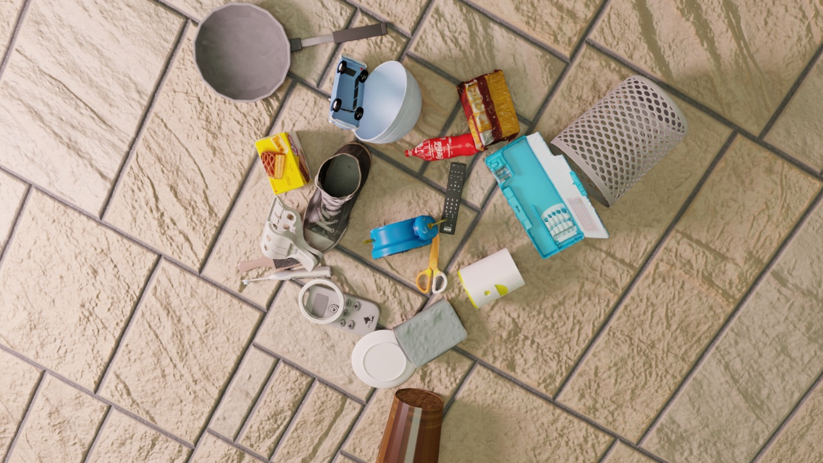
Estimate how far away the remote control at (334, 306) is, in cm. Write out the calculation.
Opposite edges: (298, 294), (379, 318)
Actual span across the view ≈ 17.1 cm
Apparent span = sqrt((379 - 298)^2 + (318 - 294)^2) = 84 px
Focal length ≈ 590 px
Depth = focal length * actual span / apparent span = 590 * 17.1 / 84 = 120.1 cm
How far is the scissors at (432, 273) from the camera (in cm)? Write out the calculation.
Opposite edges: (432, 239), (442, 292)
Actual span across the view ≈ 10.8 cm
Apparent span = sqrt((442 - 432)^2 + (292 - 239)^2) = 54 px
Depth = focal length * actual span / apparent span = 590 * 10.8 / 54 = 118.0 cm
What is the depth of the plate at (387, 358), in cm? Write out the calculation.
Opposite edges: (363, 335), (395, 386)
Actual span across the view ≈ 12.3 cm
Apparent span = sqrt((395 - 363)^2 + (386 - 335)^2) = 60 px
Depth = focal length * actual span / apparent span = 590 * 12.3 / 60 = 121.0 cm
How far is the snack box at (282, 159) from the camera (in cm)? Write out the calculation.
Opposite edges: (274, 134), (293, 189)
Actual span across the view ≈ 11.1 cm
Apparent span = sqrt((293 - 274)^2 + (189 - 134)^2) = 58 px
Depth = focal length * actual span / apparent span = 590 * 11.1 / 58 = 112.9 cm
